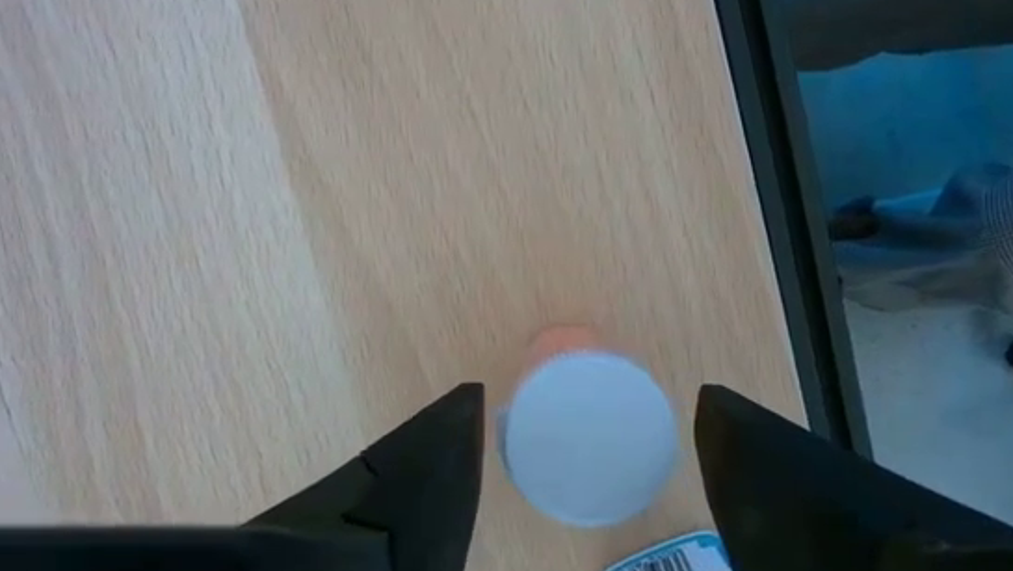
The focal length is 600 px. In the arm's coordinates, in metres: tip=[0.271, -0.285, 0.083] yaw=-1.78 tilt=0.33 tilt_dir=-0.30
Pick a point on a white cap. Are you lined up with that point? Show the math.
White cap: pixel (588, 439)
Where the gripper would land: (592, 419)
Gap right in the picture ≈ -0.002 m
Gap up in the picture ≈ 0.001 m
Picture right, in the arm's axes = (cos(yaw), sin(yaw)) = (cos(-1.78), sin(-1.78)) = (-0.208, -0.978)
Picture up, in the arm's axes = (-sin(yaw), cos(yaw)) = (0.978, -0.208)
Move = gap right · picture right + gap up · picture up = -0.002 · (-0.208, -0.978) + 0.001 · (0.978, -0.208) = (0.001, 0.002) m
Goal = tip + move = (0.271, -0.285) + (0.001, 0.002) = (0.272, -0.283) m
Distance to move = √(0.001² + 0.002²) = 0.002 m
Lined up (within 0.02 m)? 0.002 < 0.02, so yes
